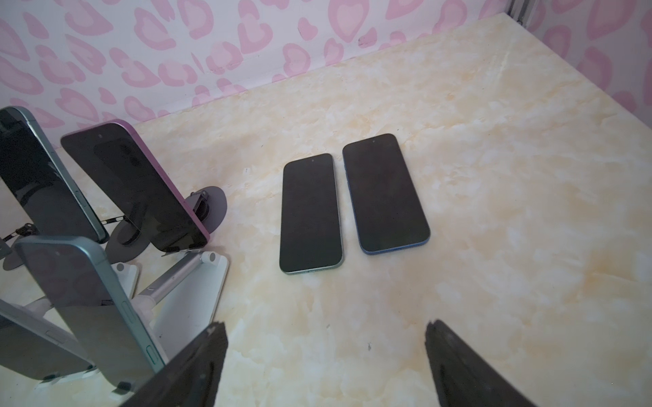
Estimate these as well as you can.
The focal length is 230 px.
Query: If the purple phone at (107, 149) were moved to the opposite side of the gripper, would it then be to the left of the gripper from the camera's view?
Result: No
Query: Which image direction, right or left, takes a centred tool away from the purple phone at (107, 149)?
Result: Right
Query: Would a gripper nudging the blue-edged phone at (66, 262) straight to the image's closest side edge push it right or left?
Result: Left
